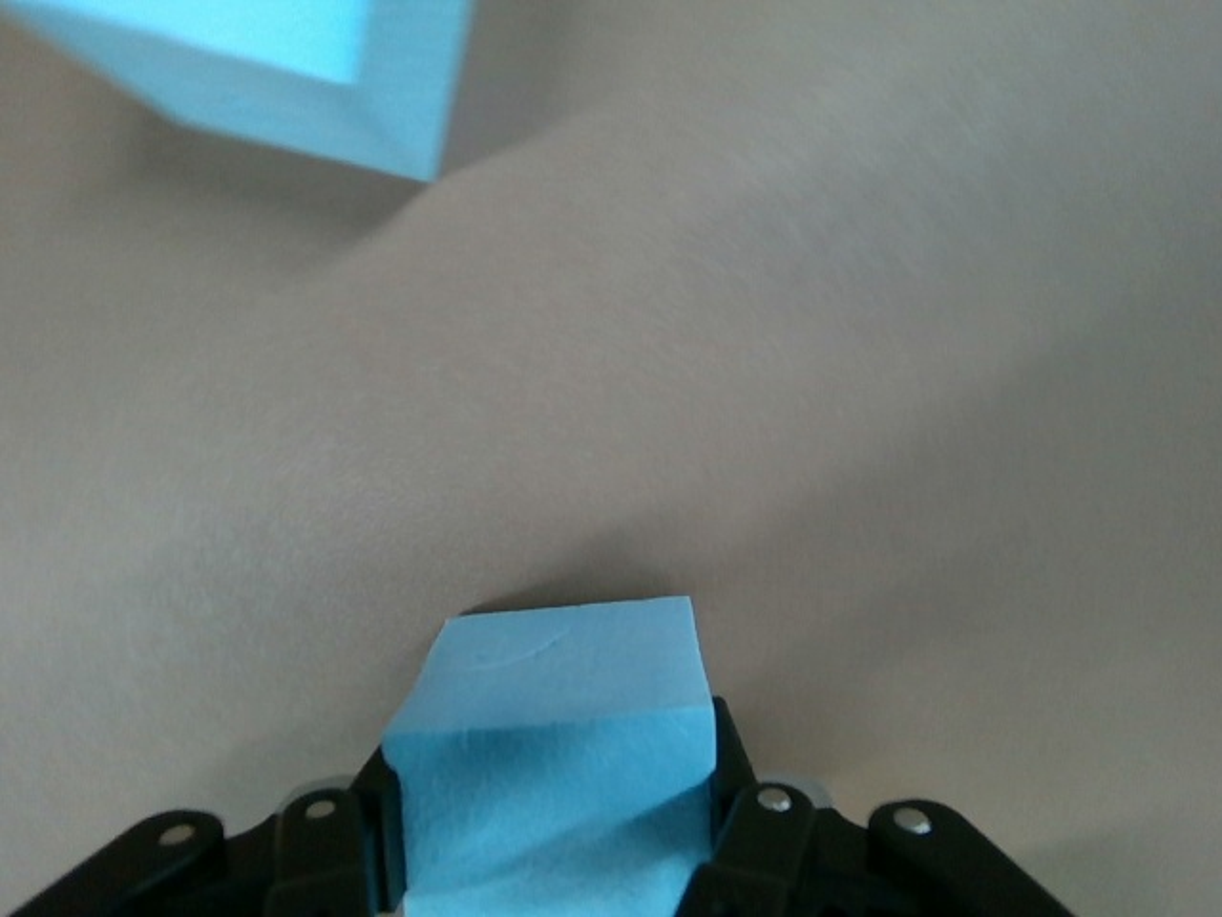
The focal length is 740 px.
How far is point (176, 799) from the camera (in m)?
0.190
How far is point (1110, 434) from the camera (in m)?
0.182
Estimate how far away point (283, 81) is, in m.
0.123
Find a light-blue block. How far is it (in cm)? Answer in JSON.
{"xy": [548, 746], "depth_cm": 12.1}
